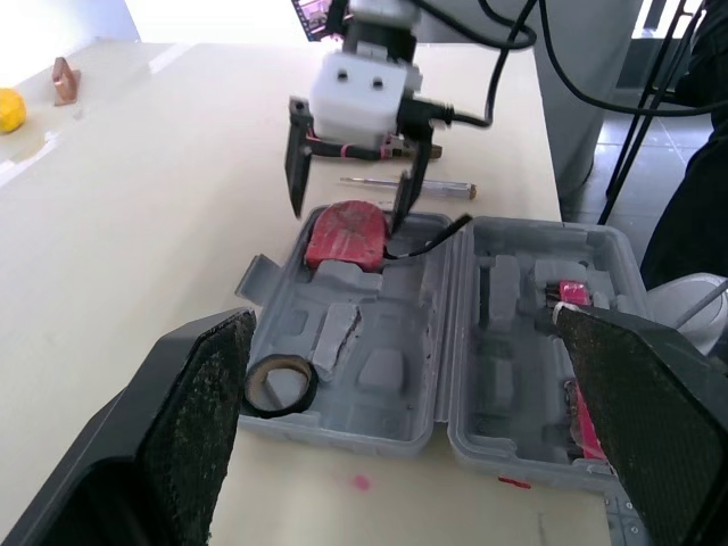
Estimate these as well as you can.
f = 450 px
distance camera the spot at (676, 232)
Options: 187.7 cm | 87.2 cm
87.2 cm
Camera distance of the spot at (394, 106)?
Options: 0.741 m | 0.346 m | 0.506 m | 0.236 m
0.236 m
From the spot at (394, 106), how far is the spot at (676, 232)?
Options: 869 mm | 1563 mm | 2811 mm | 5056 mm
869 mm
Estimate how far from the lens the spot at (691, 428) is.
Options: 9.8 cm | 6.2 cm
6.2 cm
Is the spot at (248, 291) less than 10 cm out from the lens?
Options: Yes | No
No
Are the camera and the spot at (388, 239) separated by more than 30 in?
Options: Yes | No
No
